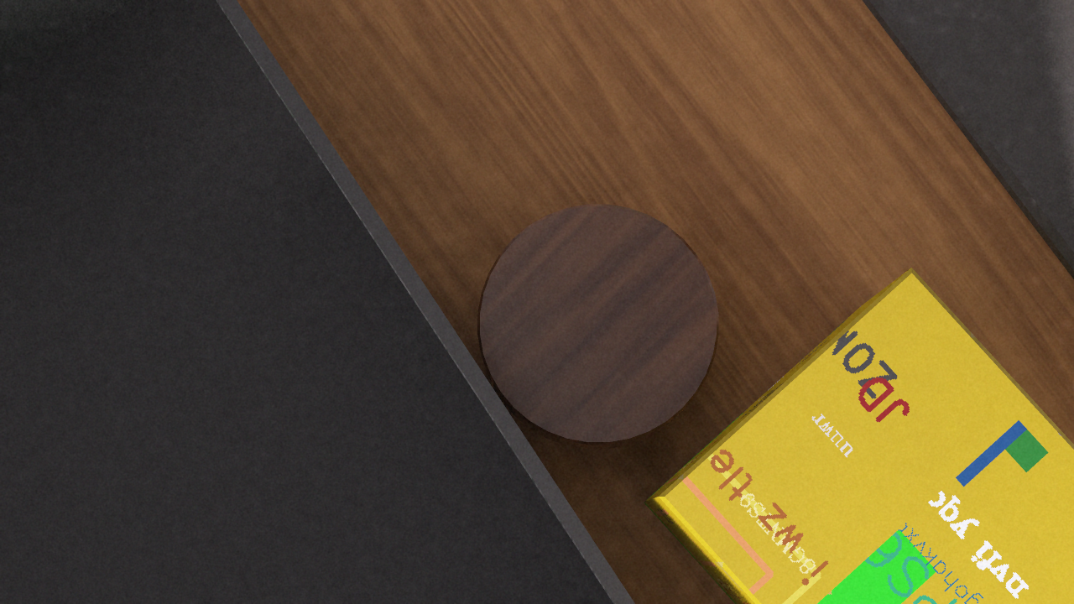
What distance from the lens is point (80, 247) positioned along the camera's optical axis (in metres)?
0.62

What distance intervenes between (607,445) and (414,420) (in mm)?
47

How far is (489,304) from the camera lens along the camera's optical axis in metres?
0.59

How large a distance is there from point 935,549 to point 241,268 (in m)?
0.18

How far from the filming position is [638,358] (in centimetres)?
59.4

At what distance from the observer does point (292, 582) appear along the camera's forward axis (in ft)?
2.03

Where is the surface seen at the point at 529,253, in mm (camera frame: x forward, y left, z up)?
(596, 1, 10)

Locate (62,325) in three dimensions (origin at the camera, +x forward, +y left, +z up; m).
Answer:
(0.624, 0.103, -0.005)

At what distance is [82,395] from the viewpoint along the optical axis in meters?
0.62

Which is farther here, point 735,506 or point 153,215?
point 153,215

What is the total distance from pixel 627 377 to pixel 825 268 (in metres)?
0.06

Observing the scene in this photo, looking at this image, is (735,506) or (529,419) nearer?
(735,506)

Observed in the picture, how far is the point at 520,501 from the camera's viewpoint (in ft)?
2.03

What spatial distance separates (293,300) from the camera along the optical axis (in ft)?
2.05

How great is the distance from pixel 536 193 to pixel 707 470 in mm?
116

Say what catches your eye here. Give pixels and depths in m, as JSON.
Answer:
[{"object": "cylinder", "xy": [597, 325], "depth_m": 0.594}]

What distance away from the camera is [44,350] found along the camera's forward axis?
24.54 inches

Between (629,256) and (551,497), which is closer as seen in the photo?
(551,497)
